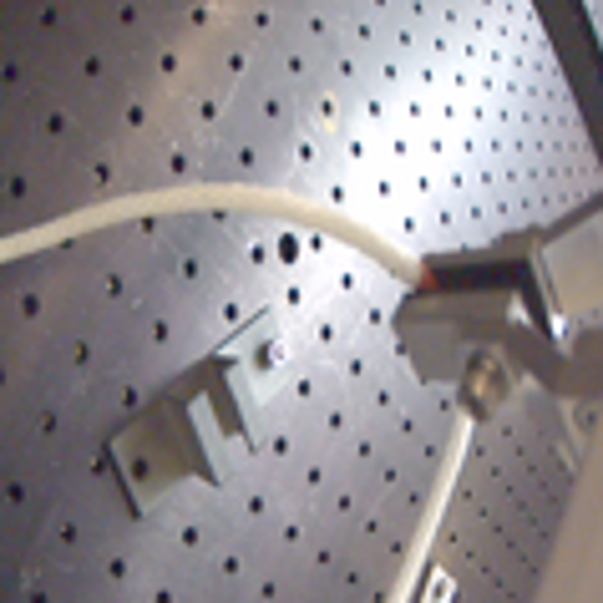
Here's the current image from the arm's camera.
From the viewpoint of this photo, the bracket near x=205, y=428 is 20 centimeters away.
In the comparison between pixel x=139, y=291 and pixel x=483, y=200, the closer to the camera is pixel x=139, y=291.
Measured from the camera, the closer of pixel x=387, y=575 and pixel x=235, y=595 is pixel x=235, y=595.
